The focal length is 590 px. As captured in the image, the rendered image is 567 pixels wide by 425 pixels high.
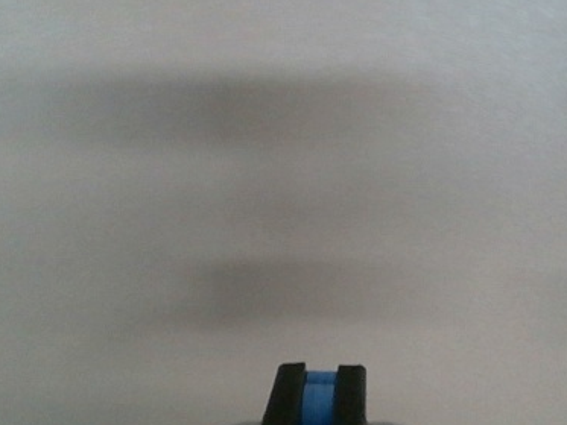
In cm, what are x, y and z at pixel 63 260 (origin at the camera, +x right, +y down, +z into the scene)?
(-10.0, 2.2, 28.7)

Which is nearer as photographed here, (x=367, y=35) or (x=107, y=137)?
(x=367, y=35)

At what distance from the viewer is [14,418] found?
0.313 metres

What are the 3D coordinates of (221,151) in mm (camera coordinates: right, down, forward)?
(-27, -27, 262)

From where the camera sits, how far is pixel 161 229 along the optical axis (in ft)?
0.904

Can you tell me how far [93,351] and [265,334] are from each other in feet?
0.274

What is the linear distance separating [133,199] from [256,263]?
2.44 inches

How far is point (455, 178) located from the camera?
24.8cm

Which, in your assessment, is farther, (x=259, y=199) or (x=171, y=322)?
(x=171, y=322)

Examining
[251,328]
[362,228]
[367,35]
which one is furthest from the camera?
[251,328]

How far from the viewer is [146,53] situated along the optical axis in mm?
257

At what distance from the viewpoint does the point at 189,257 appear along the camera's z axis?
27.7 centimetres

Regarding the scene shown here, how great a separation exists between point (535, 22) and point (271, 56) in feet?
0.364

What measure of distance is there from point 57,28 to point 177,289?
12.6 centimetres

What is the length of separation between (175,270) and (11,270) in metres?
0.078

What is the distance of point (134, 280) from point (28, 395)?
84 millimetres

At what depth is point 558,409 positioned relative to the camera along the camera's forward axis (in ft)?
0.875

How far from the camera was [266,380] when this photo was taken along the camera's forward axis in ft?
0.939

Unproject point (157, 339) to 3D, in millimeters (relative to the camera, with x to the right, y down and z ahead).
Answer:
(-58, 59, 290)

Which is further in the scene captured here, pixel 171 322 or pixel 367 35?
pixel 171 322

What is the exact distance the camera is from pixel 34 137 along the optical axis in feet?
0.899

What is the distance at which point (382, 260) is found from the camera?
0.263 m

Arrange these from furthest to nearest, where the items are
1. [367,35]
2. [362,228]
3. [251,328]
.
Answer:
[251,328] > [362,228] > [367,35]
